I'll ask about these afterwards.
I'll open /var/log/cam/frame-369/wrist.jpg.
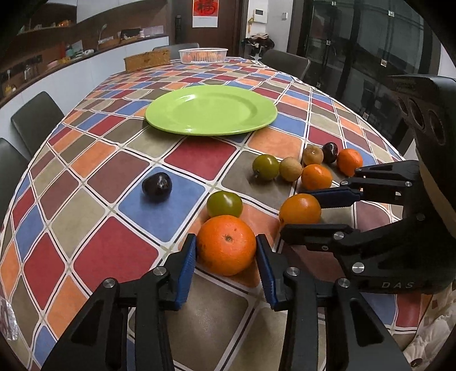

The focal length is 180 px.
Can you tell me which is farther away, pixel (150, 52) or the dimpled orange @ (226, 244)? pixel (150, 52)
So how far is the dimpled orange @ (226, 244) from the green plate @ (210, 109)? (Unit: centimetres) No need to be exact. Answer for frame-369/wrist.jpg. 25
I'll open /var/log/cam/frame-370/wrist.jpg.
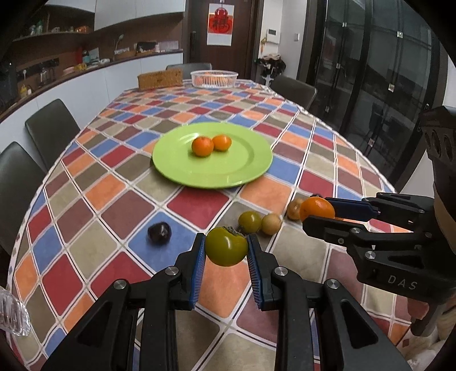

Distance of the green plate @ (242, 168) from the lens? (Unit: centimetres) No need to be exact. 29
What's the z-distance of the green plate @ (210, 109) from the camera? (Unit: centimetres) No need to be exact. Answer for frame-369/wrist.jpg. 27
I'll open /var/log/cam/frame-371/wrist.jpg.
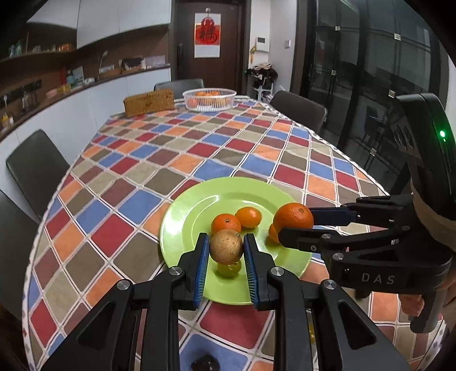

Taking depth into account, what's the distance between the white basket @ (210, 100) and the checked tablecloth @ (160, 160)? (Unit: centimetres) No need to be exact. 47
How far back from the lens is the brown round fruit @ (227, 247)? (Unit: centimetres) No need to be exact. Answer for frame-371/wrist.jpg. 11
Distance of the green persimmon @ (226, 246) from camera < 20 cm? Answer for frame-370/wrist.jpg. yes
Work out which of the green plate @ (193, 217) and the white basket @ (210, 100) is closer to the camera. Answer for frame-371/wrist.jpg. green plate
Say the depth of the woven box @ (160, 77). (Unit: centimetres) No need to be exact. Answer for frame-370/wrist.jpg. 75
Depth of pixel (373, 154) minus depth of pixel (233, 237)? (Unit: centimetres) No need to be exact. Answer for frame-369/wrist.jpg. 14
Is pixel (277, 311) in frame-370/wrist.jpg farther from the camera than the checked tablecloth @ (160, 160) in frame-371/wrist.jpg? no
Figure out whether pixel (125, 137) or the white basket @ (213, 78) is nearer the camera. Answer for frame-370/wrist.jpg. pixel (125, 137)
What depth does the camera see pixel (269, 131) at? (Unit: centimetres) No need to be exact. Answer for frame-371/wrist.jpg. 56
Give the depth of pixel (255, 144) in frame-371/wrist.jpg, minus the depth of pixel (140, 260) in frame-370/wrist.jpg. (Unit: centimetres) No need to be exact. 30
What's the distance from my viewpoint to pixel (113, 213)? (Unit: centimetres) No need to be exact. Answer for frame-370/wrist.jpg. 22
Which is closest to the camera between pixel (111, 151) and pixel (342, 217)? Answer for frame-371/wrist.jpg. pixel (342, 217)
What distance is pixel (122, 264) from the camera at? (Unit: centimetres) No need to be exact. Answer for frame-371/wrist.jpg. 20
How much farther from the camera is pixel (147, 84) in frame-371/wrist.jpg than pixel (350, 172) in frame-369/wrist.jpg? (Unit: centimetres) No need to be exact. 120
